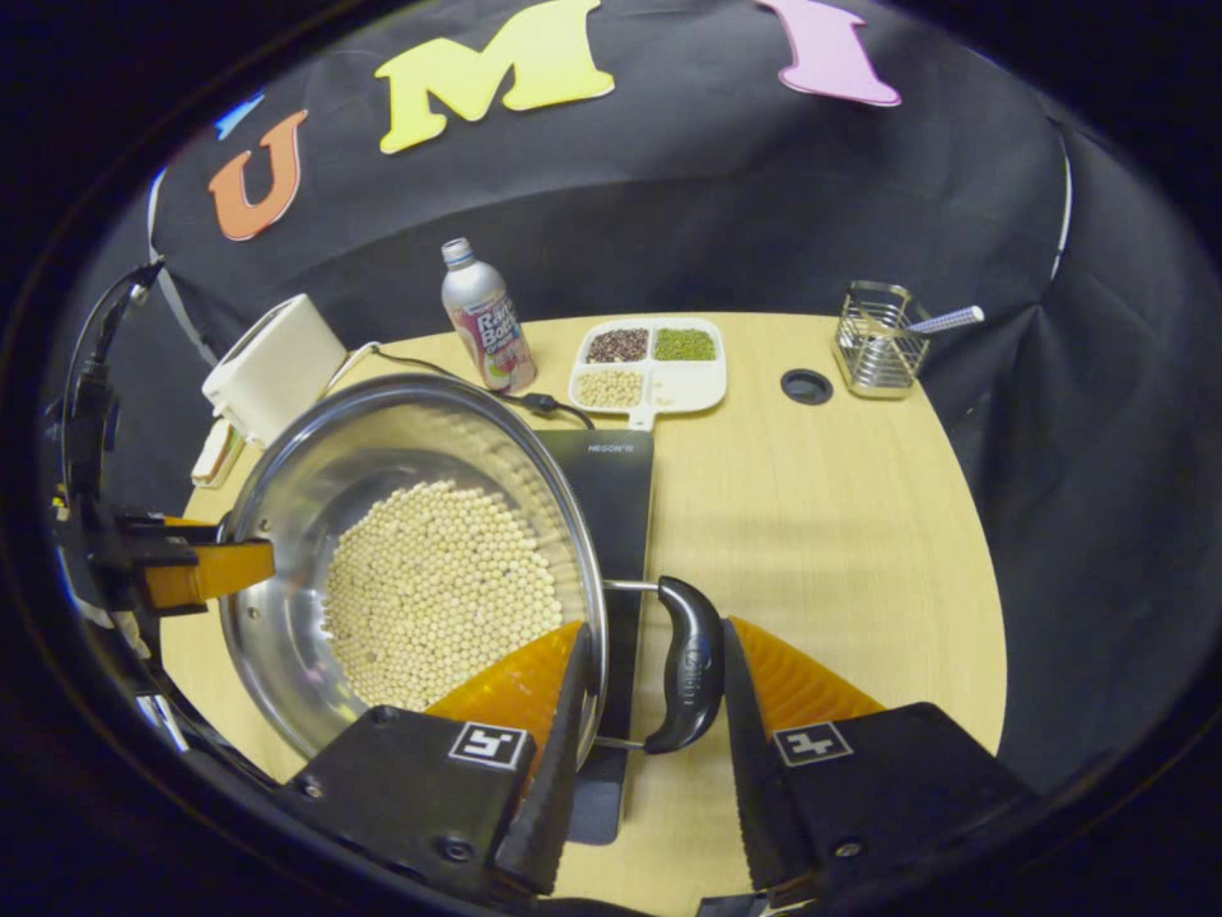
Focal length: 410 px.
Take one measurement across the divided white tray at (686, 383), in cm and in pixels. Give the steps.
True span ≈ 16.1 cm
Edges: (572, 373), (726, 373)
Apparent span = 726 − 572 = 154 px
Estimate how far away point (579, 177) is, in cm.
40.4
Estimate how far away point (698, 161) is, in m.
0.378
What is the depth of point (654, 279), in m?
0.542
